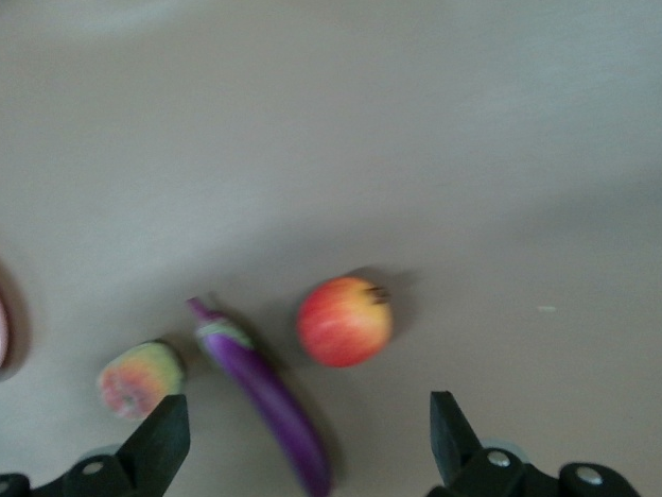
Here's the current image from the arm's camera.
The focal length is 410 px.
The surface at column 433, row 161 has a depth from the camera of 35.2 cm.
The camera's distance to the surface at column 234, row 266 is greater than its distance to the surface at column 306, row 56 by 5.8 cm.
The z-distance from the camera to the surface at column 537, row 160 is 33.3 cm.
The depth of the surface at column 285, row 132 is 37.6 cm.
